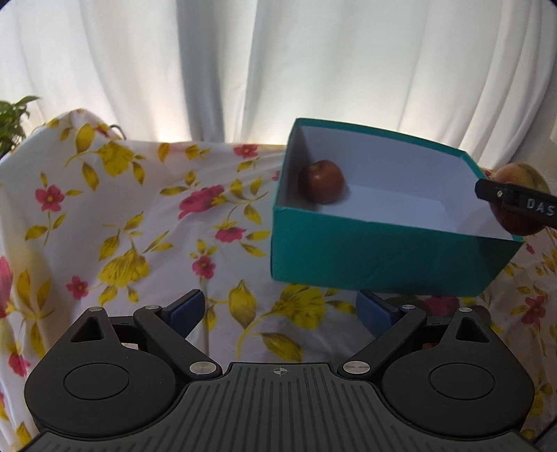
estimated depth of the flowered cloth @ [139, 216]: 0.35 m.
nearer to lens (the spot at pixel [224, 104] / the teal box @ [383, 257]): The teal box @ [383, 257].
distance camera to the spot at pixel [451, 207]: 0.38 m.
the spot at pixel [243, 295] depth estimate: 0.28 m.
lens-to-spot at pixel [306, 150] distance: 0.39 m.
farthest of the spot at pixel [461, 47] and the spot at pixel [90, 107]: The spot at pixel [90, 107].
the spot at pixel [199, 106] depth from viewpoint: 0.41 m.
the spot at pixel [90, 107] distance from the flowered cloth @ [139, 216]: 0.28 m.
